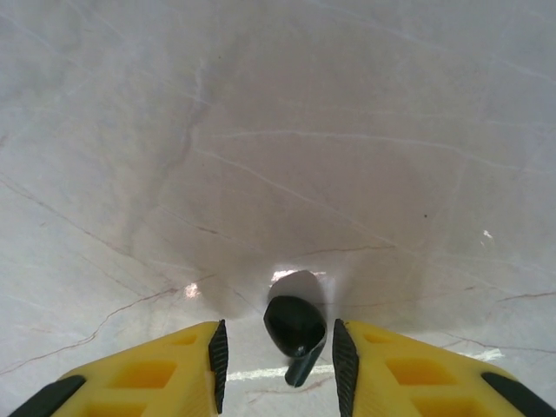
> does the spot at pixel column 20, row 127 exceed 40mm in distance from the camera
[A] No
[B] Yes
B
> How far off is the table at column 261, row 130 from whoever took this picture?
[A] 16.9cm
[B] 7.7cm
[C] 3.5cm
B
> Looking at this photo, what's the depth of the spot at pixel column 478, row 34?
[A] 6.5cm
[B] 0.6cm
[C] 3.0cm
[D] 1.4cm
A
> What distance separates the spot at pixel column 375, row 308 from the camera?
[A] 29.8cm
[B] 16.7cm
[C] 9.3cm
C
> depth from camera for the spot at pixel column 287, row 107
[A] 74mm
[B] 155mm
A
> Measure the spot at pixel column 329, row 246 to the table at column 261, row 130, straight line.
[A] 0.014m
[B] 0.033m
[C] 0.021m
B
